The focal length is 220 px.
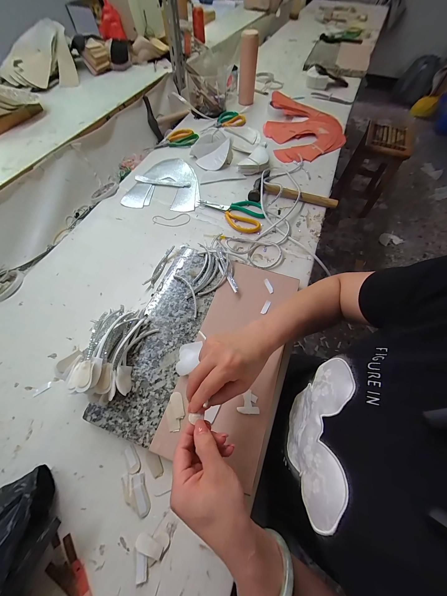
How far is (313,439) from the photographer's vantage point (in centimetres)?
23.6

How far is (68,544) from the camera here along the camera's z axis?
29.3 cm

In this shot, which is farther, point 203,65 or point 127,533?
point 203,65

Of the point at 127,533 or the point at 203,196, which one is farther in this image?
the point at 203,196

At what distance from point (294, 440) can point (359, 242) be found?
1641 millimetres

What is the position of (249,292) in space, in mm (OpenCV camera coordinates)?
(55, -11, 457)

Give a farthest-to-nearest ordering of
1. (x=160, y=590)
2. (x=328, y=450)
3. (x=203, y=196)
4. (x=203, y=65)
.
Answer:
(x=203, y=65) > (x=203, y=196) > (x=160, y=590) > (x=328, y=450)

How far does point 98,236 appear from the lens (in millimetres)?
554

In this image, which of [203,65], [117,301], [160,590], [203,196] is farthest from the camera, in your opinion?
[203,65]

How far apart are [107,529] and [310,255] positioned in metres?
0.609

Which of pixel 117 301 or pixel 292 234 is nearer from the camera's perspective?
pixel 117 301

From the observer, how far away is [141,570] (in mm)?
282

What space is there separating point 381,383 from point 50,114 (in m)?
1.037

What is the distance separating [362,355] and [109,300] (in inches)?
18.51

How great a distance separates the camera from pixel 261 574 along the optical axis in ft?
0.650

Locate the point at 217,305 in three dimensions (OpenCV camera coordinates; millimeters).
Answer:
(-13, 16, 436)

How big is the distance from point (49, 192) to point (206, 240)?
44.4 centimetres

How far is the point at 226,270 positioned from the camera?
468mm

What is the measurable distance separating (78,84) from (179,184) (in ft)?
1.870

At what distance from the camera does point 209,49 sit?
3.108ft

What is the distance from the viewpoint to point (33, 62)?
28.20 inches

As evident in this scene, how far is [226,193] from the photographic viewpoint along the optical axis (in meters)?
0.644

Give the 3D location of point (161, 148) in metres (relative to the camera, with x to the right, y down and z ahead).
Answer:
(-0.213, -0.512, 0.746)
